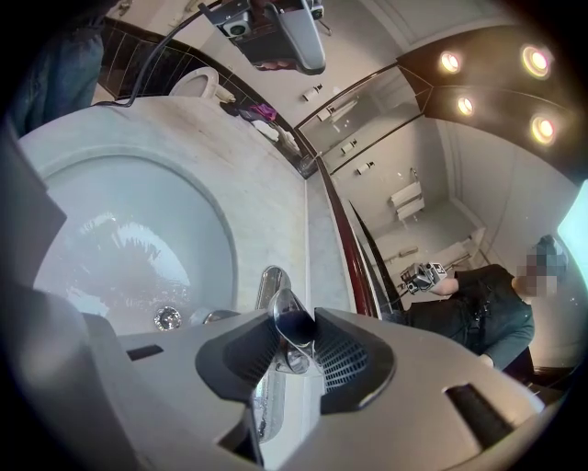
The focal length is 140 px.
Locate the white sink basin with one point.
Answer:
(120,230)

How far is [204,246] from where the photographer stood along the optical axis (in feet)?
0.569

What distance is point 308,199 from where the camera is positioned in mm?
582

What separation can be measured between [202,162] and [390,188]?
1572 millimetres

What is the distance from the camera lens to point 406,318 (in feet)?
1.742

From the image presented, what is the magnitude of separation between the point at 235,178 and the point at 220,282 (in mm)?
232

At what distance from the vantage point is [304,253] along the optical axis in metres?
0.362

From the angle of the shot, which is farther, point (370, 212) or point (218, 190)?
point (370, 212)

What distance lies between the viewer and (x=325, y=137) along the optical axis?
1047 millimetres

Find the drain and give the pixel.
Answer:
(167,318)

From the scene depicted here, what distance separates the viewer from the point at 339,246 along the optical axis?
1.014 feet

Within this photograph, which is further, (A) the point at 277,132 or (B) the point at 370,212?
(B) the point at 370,212

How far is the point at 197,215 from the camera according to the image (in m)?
0.183

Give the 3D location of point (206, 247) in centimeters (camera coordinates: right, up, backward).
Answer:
(-12.5, -1.4, -17.5)

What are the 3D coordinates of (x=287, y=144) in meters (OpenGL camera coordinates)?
(-0.054, 0.577, -0.766)

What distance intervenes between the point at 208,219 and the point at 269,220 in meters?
0.145

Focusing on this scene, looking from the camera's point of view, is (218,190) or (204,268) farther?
(218,190)

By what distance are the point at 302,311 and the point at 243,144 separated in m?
0.499

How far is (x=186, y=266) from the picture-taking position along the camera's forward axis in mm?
145

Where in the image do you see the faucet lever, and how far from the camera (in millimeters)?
(287, 316), 98 millimeters
